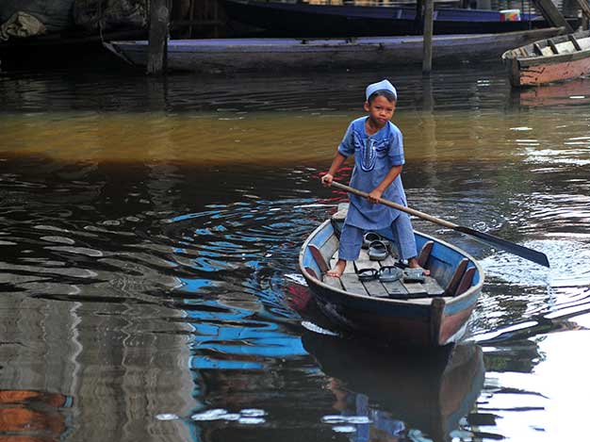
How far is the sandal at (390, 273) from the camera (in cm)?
1187.1
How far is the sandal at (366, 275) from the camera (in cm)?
1219.1
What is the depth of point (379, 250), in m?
13.328
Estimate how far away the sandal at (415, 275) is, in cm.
1189.8
